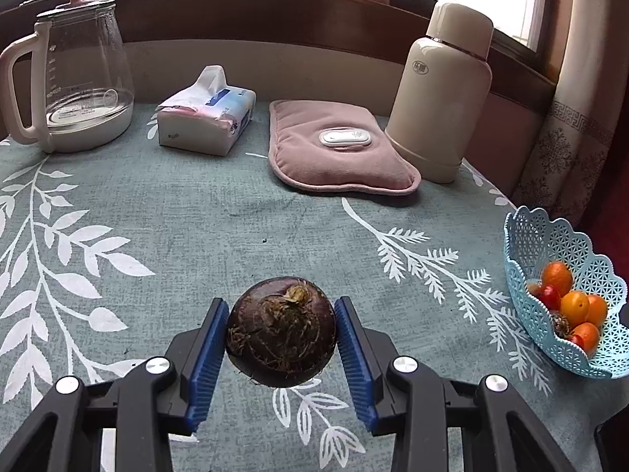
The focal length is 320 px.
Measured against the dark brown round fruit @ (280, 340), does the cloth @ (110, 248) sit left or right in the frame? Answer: Left.
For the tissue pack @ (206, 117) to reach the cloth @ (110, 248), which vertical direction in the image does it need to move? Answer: Down.
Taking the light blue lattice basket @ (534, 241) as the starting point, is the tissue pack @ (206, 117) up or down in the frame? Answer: Up.
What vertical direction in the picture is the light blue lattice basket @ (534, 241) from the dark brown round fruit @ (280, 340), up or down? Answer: Up.
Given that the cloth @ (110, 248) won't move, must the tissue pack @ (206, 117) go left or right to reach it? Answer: Left.
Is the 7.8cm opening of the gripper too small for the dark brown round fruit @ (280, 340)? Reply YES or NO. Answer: NO.
